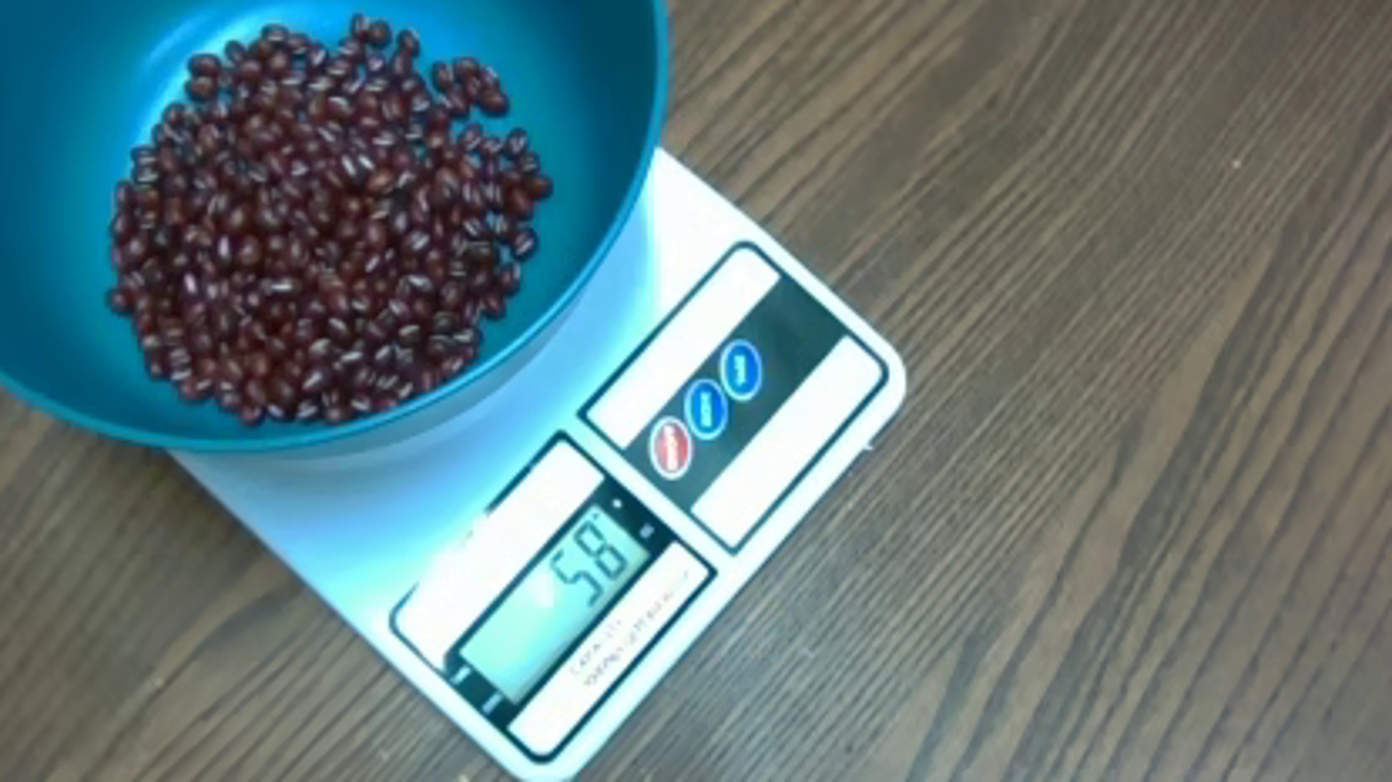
- Is the display near x=592, y=562 to the left or right of the bowl near x=48, y=8 in the image?
= right
- Considering only the image's vertical axis, to reach the display near x=592, y=562, which way does the bowl near x=48, y=8 need to move?
= down
- Is the display near x=592, y=562 too wide for the fingers, given they open to 1 cm? Yes or no?
= yes
